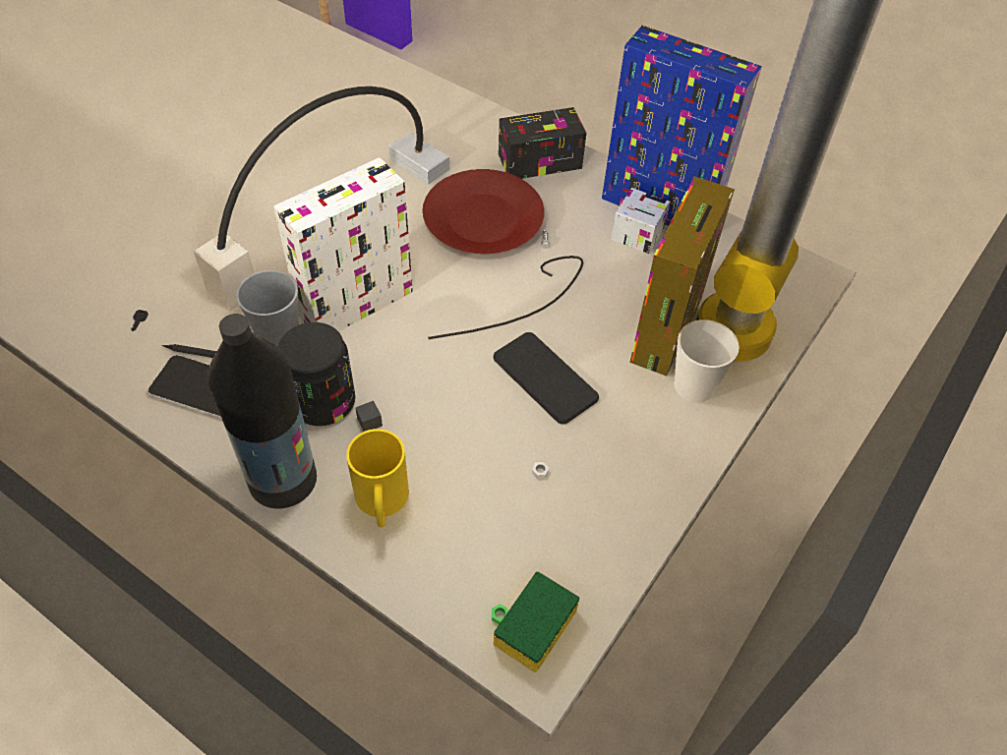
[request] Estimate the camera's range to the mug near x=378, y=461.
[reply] ~1.20 m
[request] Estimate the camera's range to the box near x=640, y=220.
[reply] ~1.43 m
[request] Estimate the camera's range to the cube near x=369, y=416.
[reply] ~1.24 m
